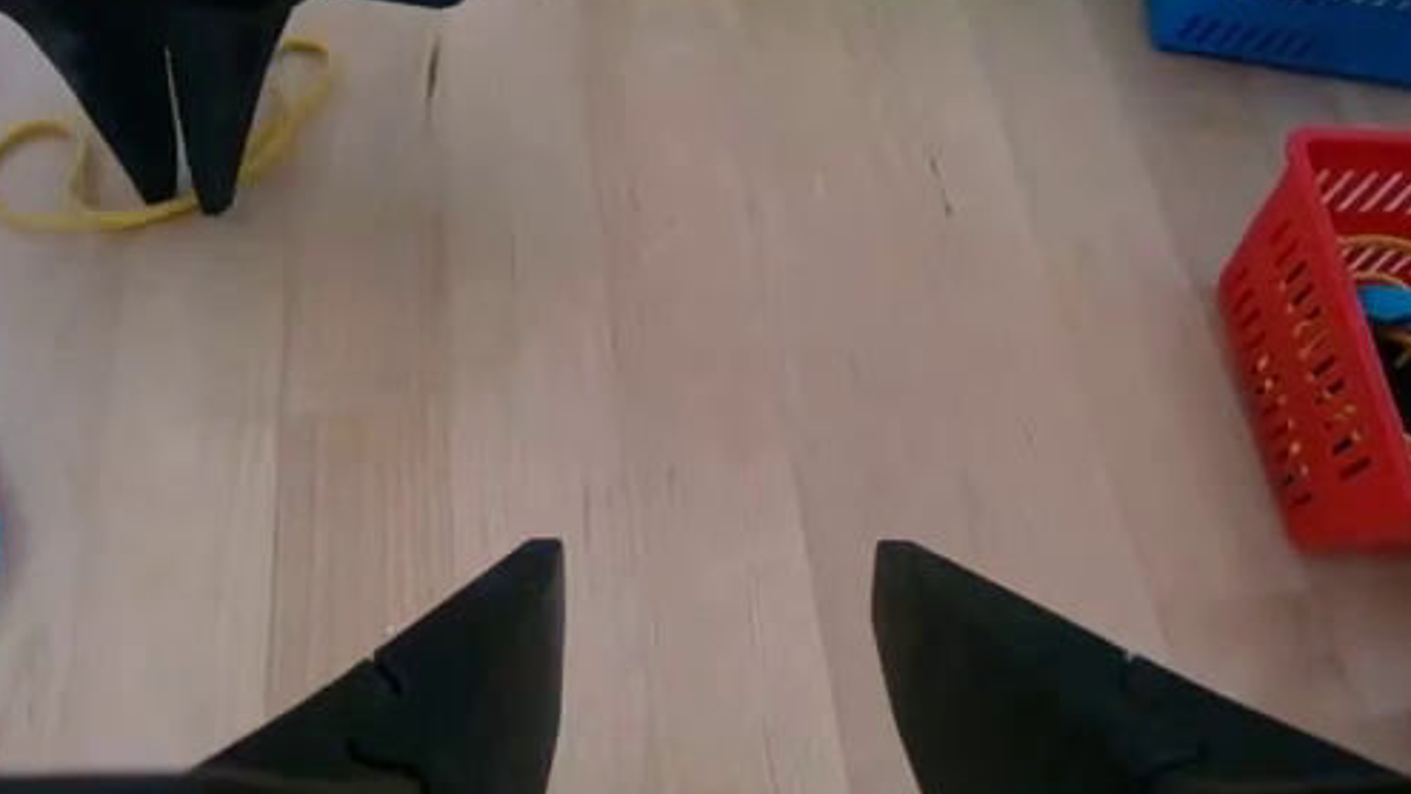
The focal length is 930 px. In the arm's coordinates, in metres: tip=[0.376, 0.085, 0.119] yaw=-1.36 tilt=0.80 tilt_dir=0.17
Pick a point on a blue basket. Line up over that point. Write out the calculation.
Blue basket: at (1406, 15)
Going straight down, the gripper lands at: (664, 724)
Offset right in the image ≈ 0.246 m
Offset up in the image ≈ 0.220 m
Image right, in the arm's axes = (cos(yaw), sin(yaw)) = (cos(-1.36), sin(-1.36)) = (0.209, -0.978)
Image up, in the arm's axes = (-sin(yaw), cos(yaw)) = (0.978, 0.209)
Move = offset right × image right + offset up × image up = 0.246 × (0.209, -0.978) + 0.220 × (0.978, 0.209) = (0.267, -0.195) m
New position = tip + move = (0.376, 0.085) + (0.267, -0.195) = (0.643, -0.110) m
Length of the move = √(0.267² + (-0.195)²) = 0.331 m
Lined up before the move (within 0.02 m)? 0.331 ≥ 0.02, so no
